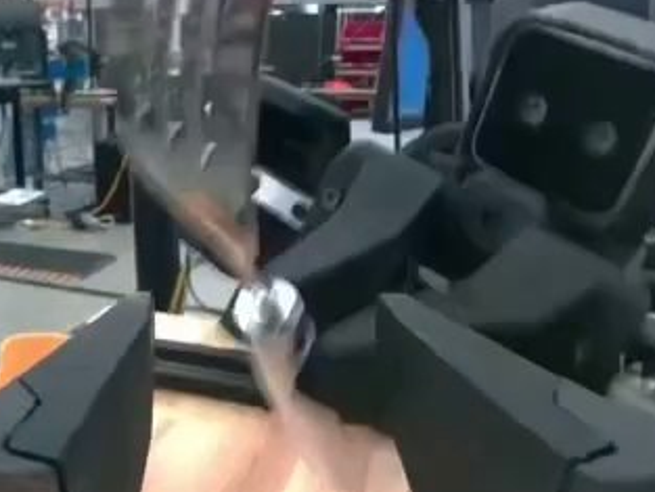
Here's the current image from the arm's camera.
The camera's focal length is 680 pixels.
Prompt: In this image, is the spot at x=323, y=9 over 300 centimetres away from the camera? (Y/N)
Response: Y.

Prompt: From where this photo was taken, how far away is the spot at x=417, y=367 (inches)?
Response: 3.7 inches.

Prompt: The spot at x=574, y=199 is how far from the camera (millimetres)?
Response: 194 millimetres.

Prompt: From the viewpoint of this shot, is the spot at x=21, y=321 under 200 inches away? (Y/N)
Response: Y.

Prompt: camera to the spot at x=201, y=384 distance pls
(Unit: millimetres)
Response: 659 millimetres.

